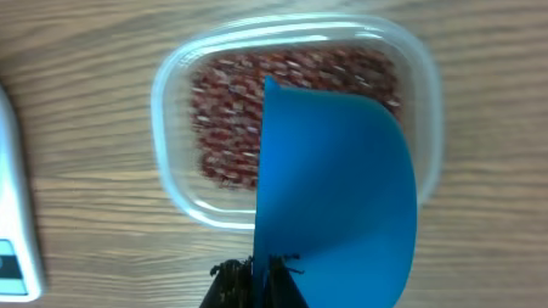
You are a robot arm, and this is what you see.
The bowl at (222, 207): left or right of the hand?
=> left
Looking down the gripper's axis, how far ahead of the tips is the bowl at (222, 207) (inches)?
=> 5.7 in
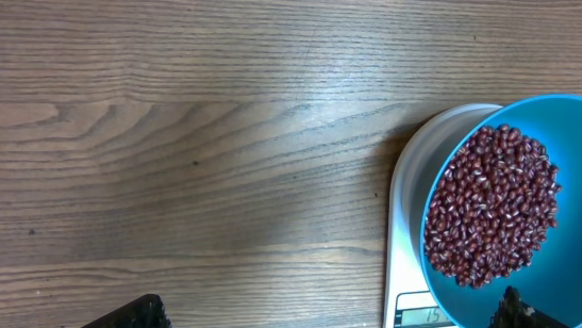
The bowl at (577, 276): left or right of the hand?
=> right
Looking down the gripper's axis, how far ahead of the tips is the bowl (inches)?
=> 5.5 in
